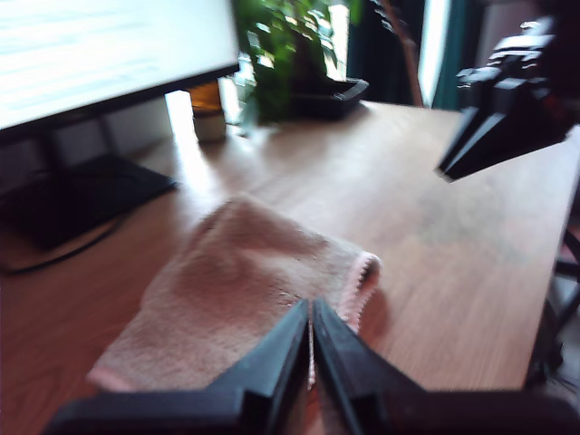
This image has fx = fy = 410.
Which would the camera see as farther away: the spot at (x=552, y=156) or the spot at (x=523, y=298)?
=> the spot at (x=552, y=156)
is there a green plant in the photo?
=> yes, there's a leafy green plant toward the back of the desk.
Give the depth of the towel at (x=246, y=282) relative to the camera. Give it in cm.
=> 34.8 cm
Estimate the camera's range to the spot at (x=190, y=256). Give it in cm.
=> 37.2 cm
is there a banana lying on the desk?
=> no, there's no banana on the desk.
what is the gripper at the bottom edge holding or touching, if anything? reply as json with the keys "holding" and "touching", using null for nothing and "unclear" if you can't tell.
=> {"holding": null, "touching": "unclear"}
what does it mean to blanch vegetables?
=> boil them briefly, then cool them in ice water
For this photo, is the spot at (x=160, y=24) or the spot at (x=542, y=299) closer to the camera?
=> the spot at (x=542, y=299)
